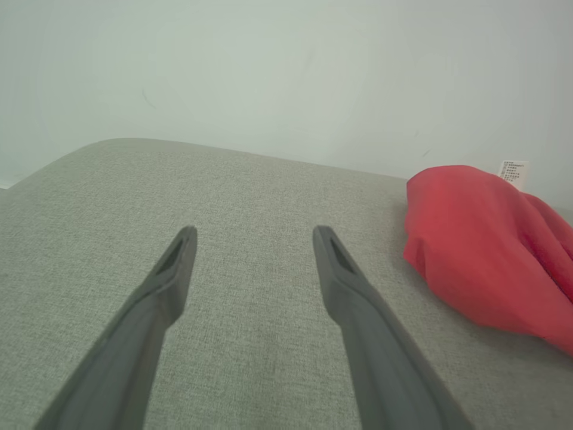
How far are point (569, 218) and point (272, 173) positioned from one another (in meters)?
0.419

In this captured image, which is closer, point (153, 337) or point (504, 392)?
point (153, 337)

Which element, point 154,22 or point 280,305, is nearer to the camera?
point 280,305

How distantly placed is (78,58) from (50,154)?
0.807 feet

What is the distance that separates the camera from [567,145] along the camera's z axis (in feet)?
1.954

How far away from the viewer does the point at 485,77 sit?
54.4cm

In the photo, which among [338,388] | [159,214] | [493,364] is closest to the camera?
[338,388]

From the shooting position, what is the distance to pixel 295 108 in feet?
1.894

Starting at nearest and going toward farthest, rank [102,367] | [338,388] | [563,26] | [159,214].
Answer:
[102,367] → [338,388] → [159,214] → [563,26]

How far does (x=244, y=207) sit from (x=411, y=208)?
6.37 inches

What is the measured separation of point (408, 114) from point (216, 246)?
19.42 inches

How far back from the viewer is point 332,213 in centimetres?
31.2

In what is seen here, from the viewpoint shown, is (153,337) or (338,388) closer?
(153,337)

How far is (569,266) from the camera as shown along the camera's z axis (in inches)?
9.49

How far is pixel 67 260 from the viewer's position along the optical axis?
0.673 ft

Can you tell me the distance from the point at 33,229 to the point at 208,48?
0.447m

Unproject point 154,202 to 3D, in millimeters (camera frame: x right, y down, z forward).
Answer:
(-136, -14, 286)

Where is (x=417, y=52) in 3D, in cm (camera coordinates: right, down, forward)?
(22.5, -28.1, 52.8)

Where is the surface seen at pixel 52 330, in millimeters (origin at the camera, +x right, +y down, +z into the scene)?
(-147, 73, 159)

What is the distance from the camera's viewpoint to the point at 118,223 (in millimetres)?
251

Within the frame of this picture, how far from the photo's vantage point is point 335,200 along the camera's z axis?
34.0 cm

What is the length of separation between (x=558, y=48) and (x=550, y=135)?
0.154 metres

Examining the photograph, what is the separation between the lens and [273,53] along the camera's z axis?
532 millimetres
